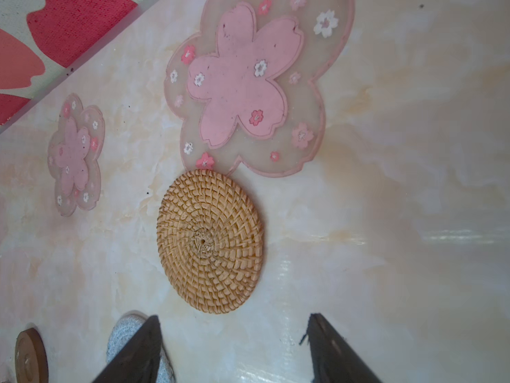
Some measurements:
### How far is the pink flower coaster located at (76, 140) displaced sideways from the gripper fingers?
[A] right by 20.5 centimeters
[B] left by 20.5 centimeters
[B] left by 20.5 centimeters

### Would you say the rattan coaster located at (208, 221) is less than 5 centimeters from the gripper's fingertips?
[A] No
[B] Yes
[A] No

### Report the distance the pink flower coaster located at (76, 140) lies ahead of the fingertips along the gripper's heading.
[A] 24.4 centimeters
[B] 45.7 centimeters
[A] 24.4 centimeters

